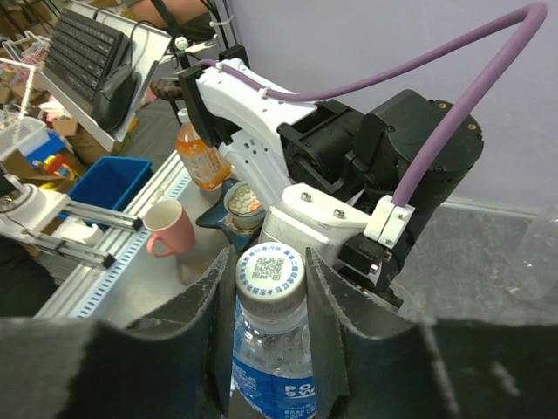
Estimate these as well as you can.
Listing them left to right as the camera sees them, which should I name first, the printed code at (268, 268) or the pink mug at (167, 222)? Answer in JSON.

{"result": "the pink mug"}

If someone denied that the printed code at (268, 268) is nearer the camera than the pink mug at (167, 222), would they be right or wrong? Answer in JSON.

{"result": "wrong"}

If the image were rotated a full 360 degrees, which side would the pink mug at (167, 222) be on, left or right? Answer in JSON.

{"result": "left"}

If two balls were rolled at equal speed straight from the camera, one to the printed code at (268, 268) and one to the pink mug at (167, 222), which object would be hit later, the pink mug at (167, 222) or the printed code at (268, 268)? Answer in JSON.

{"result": "the pink mug"}

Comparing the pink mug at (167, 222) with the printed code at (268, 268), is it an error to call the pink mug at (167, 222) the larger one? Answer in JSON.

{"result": "no"}

